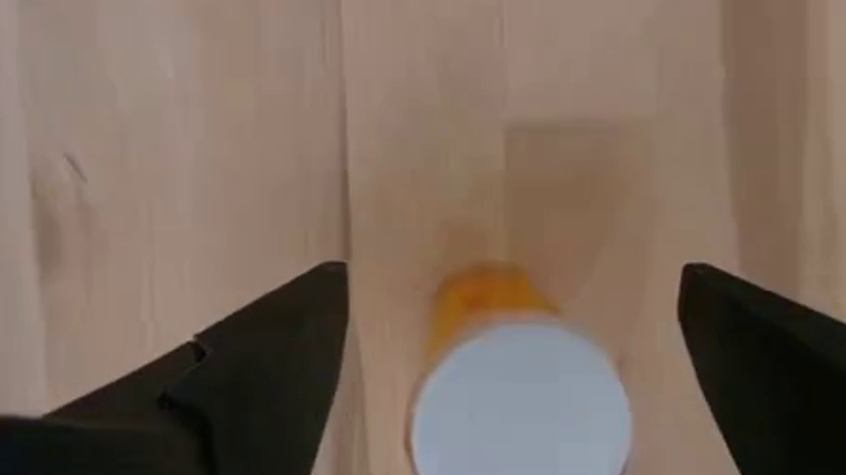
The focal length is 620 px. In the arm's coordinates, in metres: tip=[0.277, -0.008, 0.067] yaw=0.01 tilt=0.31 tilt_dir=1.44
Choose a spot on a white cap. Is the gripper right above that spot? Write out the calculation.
White cap: at (519, 411)
Spot straight below the gripper: (490, 227)
Error right in the image ≈ 0.001 m
Error up in the image ≈ -0.028 m
Image right, in the arm's axes = (cos(yaw), sin(yaw)) = (cos(0.01), sin(0.01)) = (1.000, 0.010)
Image up, in the arm's axes = (-sin(yaw), cos(yaw)) = (-0.010, 1.000)
Move = error right · image right + error up · image up = 0.001 · (1.000, 0.010) + (-0.028) · (-0.010, 1.000) = (0.001, -0.028) m
Target = tip + move = (0.277, -0.008) + (0.001, -0.028) = (0.278, -0.036) m
Distance to move = √(0.001² + (-0.028)²) = 0.028 m
Lined up (within 0.02 m)? 0.028 ≥ 0.02, so no
